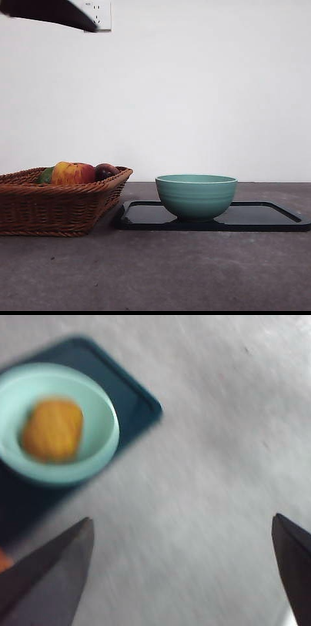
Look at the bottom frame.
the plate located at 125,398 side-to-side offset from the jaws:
3.1 inches to the left
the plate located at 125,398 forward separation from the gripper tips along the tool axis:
13.6 inches
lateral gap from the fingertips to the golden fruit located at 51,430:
5.2 inches to the left
